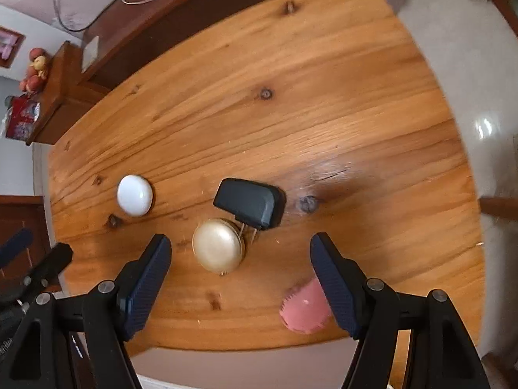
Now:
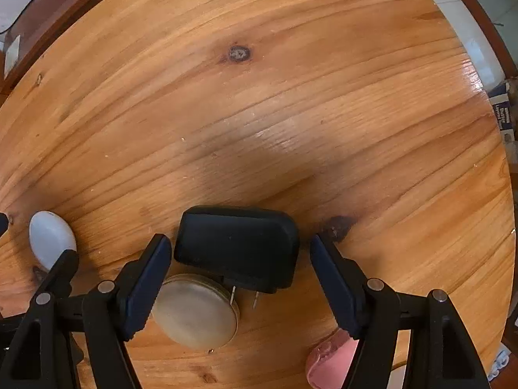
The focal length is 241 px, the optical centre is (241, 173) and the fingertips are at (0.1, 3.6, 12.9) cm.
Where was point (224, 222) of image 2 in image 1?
[242, 188]
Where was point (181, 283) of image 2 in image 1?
[212, 223]
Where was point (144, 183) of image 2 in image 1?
[204, 164]
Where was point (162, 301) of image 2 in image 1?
[199, 234]
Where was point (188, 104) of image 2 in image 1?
[234, 122]
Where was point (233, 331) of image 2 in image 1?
[238, 260]
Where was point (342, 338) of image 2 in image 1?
[308, 285]
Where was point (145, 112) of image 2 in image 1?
[209, 123]
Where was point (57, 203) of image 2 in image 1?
[144, 171]
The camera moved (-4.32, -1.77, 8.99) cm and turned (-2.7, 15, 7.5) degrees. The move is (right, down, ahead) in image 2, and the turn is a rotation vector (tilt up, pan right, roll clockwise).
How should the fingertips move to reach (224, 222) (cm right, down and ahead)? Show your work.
Same point in image 1: (242, 188)
Lens distortion: small
Without the rotation = (242, 188) rotated by (2.7, -15, -7.5) degrees = (179, 181)
Disparity in x = 179 - 224 = -45 px
Pixels from centre = 179 - 241 = -62 px
Depth = (focal length · move right - pixels from centre · move ahead) / disparity = (241 · (-4.32) - (-62) · 8.99) / (-45) = (-1041.12 - (-557.38)) / (-45) = -483.74 / (-45) = 10.7 cm
Right of the camera = (x - centre x) · depth / focal length = (224 - 241) · 10.7 / 241 = -0.8 cm
Down from the camera = (y - centre y) · depth / focal length = (222 - 173) · 10.7 / 241 = 2.2 cm
From the fingertips = (right, down, depth) - fingertips = (-0.8, 2.2, 10.7) - (0.1, 3.6, 12.9) = (-0.9, -1.4, -2.2) cm
Between the fingers? no
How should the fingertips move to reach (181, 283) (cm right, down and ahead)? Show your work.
Same point in image 1: (212, 223)
Lens distortion: too large to triangulate
Depth ≈ 11.6 cm
Right of the camera ≈ -3.2 cm
Down from the camera ≈ 5.8 cm
From the fingertips = (right, down, depth) - fingertips = (-3.2, 5.8, 11.6) - (0.1, 3.6, 12.9) = (-3.3, 2.2, -1.3) cm
Between the fingers? maybe
